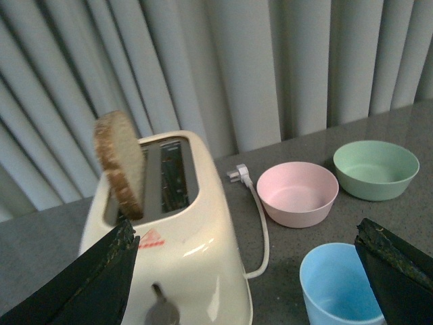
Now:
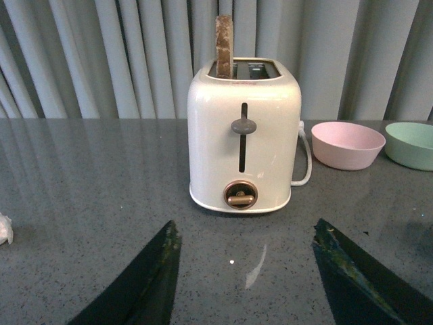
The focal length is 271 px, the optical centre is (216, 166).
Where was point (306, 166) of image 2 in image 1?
[261, 234]
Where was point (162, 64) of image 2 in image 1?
[65, 143]
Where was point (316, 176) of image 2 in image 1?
[276, 248]
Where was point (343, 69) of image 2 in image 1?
[272, 91]
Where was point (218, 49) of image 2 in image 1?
[107, 174]
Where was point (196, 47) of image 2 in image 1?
[100, 113]
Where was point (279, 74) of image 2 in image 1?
[196, 186]
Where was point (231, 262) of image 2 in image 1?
out of view
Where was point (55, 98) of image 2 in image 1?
out of view
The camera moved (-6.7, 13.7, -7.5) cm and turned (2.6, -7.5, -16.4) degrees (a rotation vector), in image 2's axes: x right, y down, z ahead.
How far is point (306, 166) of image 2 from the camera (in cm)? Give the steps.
Same point in image 1: (261, 234)
Lens distortion: small
With the camera's turn undone = (261, 234) rotated by (-2.6, 7.5, 16.4) degrees = (275, 265)
Shift in y = 265 - 166 = 99 px
Pixels from centre = 265 - 166 = 99 px
Depth = (focal length · move down - pixels from centre · move ahead) / shift = (271 · 13.7 - 99 · (-7.5)) / 99 = (3712.7 - (-742.5)) / 99 = 4455.2 / 99 = 45.0 cm
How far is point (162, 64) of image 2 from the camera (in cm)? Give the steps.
Same point in image 1: (65, 143)
Lens distortion: small
With the camera's turn undone = (65, 143) rotated by (-2.6, 7.5, 16.4) degrees = (119, 122)
Shift in y = 122 - 64 = 58 px
Pixels from centre = 122 - 166 = -44 px
Depth = (focal length · move down - pixels from centre · move ahead) / shift = (271 · 13.7 - (-44) · (-7.5)) / 58 = (3712.7 - 330) / 58 = 3382.7 / 58 = 58.3 cm
